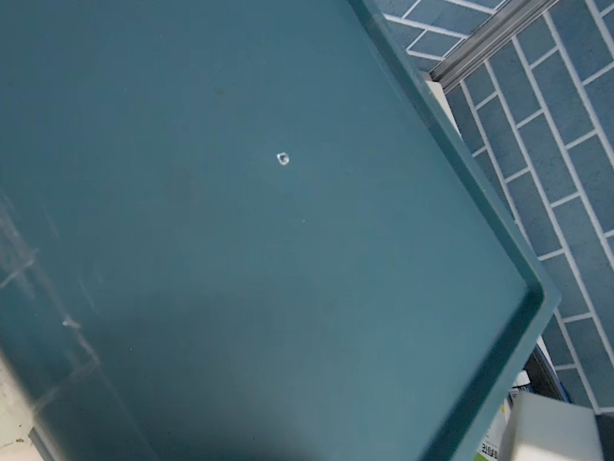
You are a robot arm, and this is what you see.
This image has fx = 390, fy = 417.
Does the camera see point (313,150) from a shorter distance than point (279,394)? (yes/no) -> no
In this photo, does point (392,156) lie less than 9 centimeters from the point the shot was taken from? (yes/no) -> no
please estimate depth for point (139,136)
A rough figure will do. -> 10 centimeters
Point (472,77) and point (134,150): which one is nearer to the camera? -> point (134,150)
